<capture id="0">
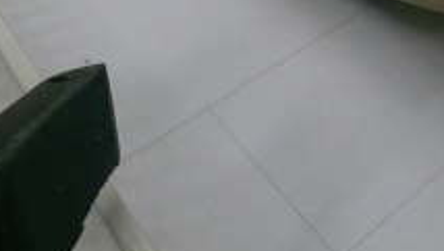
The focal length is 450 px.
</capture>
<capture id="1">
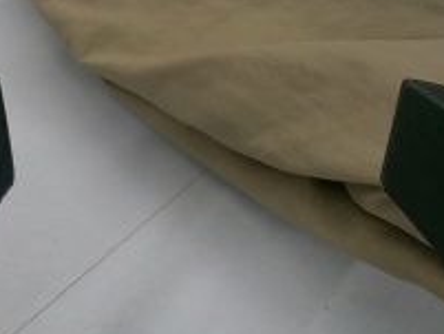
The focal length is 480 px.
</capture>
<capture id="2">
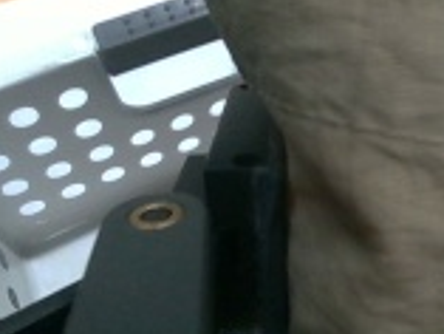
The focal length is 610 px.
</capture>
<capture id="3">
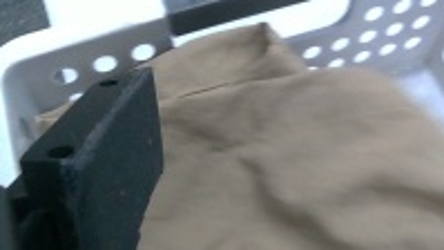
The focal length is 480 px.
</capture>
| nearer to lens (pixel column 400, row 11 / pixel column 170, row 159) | Pixel column 170, row 159. |
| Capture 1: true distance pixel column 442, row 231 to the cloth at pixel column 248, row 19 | 13.3 centimetres. |
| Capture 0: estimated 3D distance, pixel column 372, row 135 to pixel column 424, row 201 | 3.8 centimetres. |
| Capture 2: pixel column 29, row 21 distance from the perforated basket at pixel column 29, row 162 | 10.9 centimetres. |
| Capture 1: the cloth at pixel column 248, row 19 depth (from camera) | 19.8 centimetres. |
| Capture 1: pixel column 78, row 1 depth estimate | 18.7 centimetres. |
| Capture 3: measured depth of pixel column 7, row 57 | 17.9 centimetres. |
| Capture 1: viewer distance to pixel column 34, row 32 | 23.7 centimetres. |
